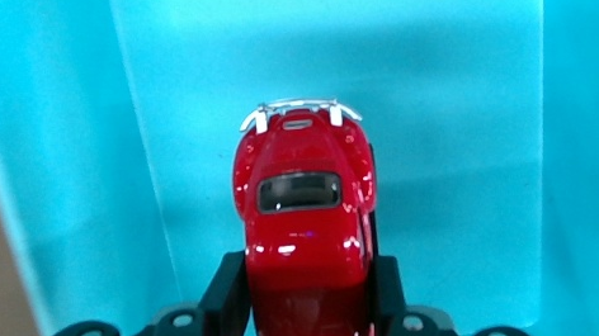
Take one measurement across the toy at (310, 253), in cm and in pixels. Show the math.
True size ≈ 3.8 cm
Endpoints: (246, 254), (374, 253)
Size in the image = √((374 - 246)² + (254 - 253)²) = 128 px
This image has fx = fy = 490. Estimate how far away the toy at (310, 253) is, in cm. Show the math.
Depth = focal length × true size / size in the image = 490 × 3.8 / 128 = 14.5 cm
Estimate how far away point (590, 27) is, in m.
0.21
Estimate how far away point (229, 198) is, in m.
0.27
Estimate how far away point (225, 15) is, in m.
0.25
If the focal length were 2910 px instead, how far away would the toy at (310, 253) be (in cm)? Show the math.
Depth = focal length × true size / size in the image = 2910 × 3.8 / 128 = 86.4 cm
